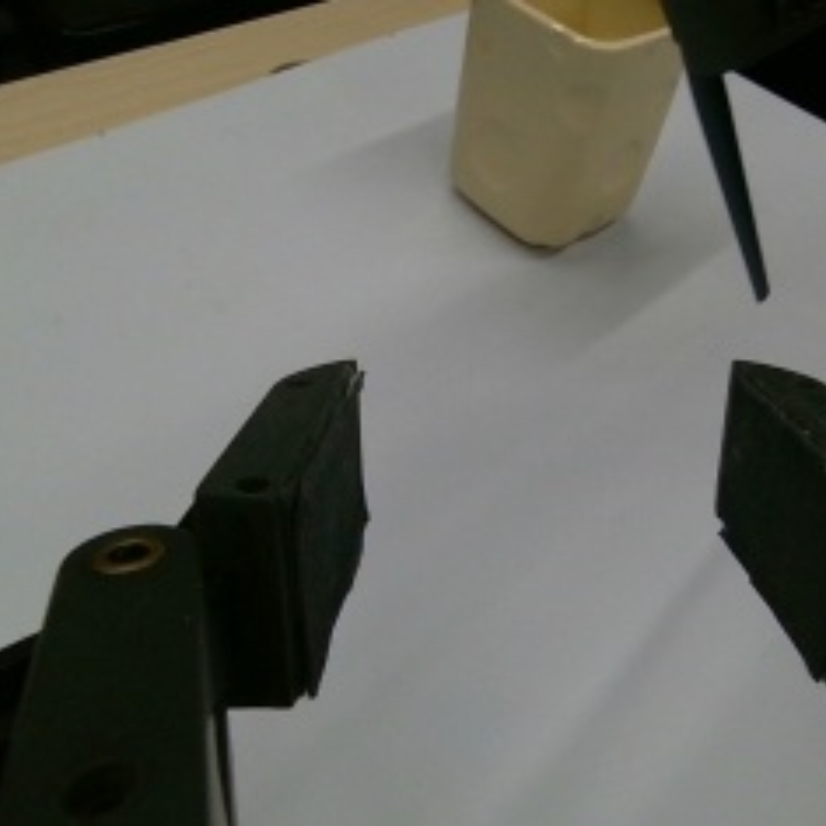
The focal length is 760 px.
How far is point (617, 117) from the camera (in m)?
0.328
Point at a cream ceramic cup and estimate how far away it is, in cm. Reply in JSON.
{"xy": [572, 68], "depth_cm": 30.6}
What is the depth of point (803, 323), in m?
0.382
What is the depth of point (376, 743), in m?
0.228
